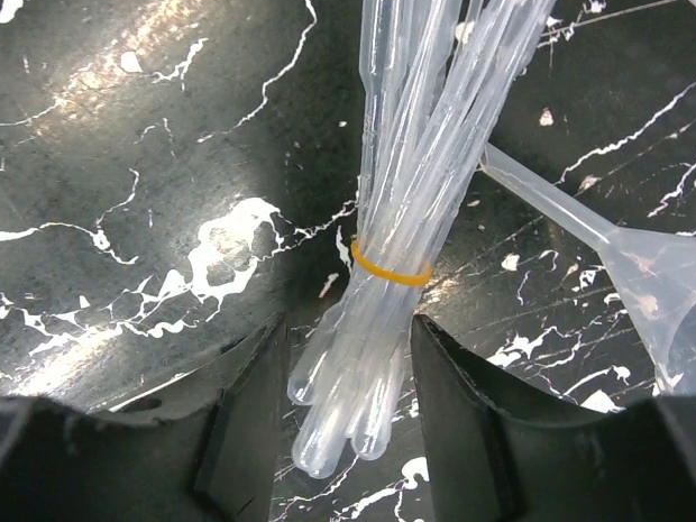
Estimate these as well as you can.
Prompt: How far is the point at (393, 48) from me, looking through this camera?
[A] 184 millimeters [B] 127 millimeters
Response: B

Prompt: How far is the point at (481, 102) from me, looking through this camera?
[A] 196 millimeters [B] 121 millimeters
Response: B

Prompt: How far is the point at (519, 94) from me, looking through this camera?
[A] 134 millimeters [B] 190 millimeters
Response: A

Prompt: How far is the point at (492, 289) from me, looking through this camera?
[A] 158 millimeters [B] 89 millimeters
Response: A

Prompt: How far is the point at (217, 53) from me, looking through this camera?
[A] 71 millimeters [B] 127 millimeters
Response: B

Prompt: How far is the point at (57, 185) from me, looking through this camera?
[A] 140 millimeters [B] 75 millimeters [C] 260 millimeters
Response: A

